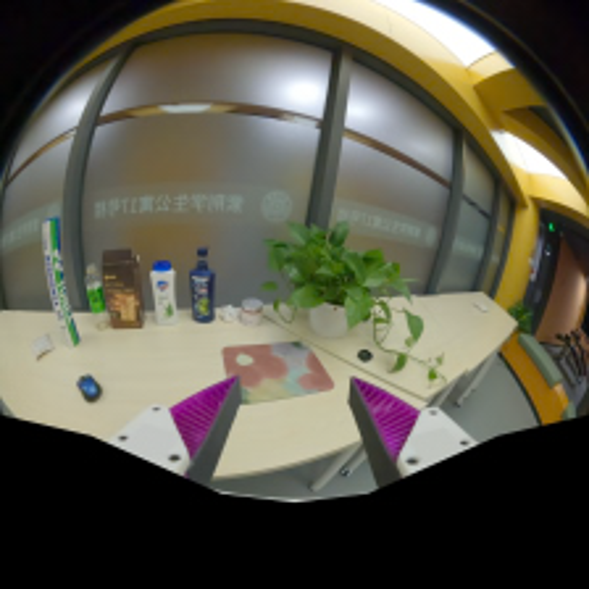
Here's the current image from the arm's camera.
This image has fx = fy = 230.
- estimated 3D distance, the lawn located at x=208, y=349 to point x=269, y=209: Not in this picture.
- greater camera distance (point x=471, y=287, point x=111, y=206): Point x=471, y=287.
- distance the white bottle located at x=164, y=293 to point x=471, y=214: 199.1 cm.
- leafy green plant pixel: x=343, y=274
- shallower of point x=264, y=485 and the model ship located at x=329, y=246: Not in view.
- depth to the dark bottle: 65.1 cm.
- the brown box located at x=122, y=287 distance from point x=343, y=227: 70.1 cm.
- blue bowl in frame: No.
